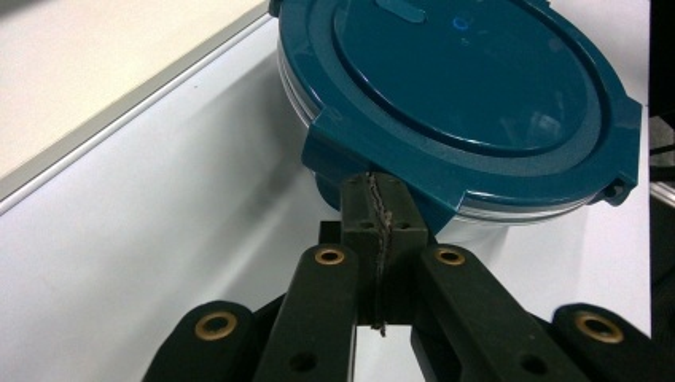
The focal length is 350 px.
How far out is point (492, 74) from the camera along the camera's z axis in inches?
5.06

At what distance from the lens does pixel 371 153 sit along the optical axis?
0.313 feet

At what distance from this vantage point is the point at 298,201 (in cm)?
16.6

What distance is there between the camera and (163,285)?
0.444 ft

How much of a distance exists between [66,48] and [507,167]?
0.21 m

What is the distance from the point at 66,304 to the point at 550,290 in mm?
207

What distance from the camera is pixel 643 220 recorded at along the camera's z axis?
20.3 centimetres

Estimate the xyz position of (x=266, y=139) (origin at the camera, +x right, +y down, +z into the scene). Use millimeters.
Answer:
(-37, -27, 181)

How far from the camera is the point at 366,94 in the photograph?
0.11 metres

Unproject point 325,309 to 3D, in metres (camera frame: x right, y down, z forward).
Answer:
(-0.002, 0.019, 0.057)

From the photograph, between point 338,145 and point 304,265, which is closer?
point 304,265

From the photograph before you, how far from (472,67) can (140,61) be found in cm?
15.9

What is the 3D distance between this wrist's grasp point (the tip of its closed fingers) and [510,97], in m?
0.07

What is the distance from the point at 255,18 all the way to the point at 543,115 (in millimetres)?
182

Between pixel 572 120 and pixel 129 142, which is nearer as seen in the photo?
pixel 572 120

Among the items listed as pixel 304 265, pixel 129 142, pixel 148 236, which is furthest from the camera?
pixel 129 142

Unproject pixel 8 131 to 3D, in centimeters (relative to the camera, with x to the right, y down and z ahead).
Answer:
(-13.5, -2.5, 14.1)

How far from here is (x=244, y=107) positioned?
0.621 ft

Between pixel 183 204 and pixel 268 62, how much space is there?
0.10m

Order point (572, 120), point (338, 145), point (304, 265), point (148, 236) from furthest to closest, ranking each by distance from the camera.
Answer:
1. point (148, 236)
2. point (572, 120)
3. point (338, 145)
4. point (304, 265)

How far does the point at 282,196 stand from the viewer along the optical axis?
0.544 feet

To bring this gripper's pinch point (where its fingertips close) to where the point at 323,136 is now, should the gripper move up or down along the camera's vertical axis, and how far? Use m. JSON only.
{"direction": "up", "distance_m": 0.023}

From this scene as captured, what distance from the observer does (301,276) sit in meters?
0.06

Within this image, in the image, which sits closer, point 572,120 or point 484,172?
point 484,172

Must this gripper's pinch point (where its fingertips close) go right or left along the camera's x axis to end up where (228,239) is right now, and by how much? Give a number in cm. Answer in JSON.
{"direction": "left", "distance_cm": 5.7}

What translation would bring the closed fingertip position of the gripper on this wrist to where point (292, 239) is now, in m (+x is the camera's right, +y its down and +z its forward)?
(-0.030, 0.014, 0.042)
